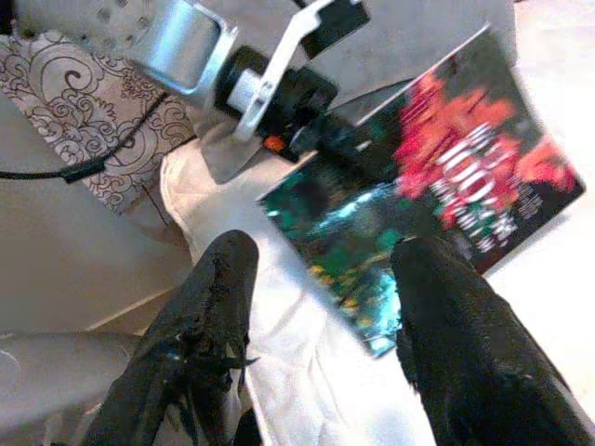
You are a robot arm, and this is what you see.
The distance from the camera to point (346, 230) is twenty-eight centimetres.
The distance from the camera to point (459, 245) is twenty-eight centimetres.
The distance from the camera to point (260, 56) is twenty-four centimetres.
